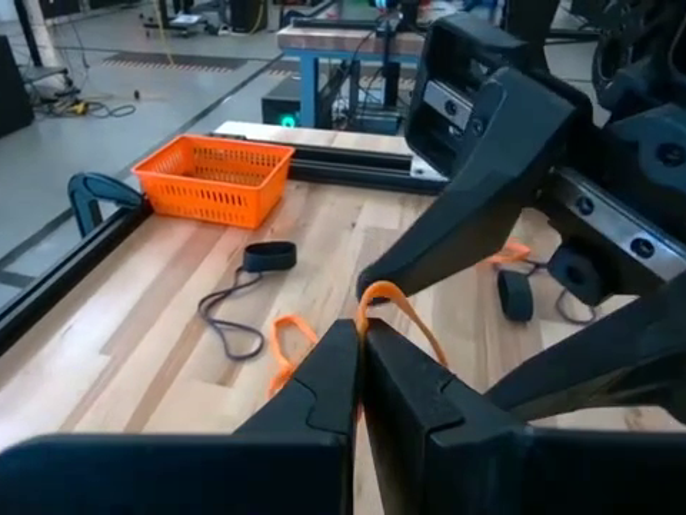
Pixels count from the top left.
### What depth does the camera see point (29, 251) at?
Around 77.0 inches

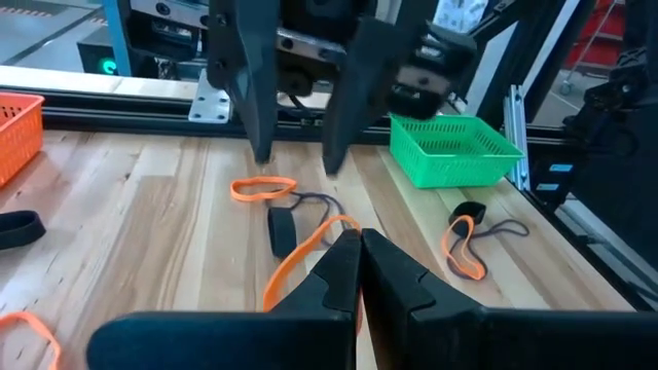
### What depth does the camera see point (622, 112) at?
Around 21.9 inches

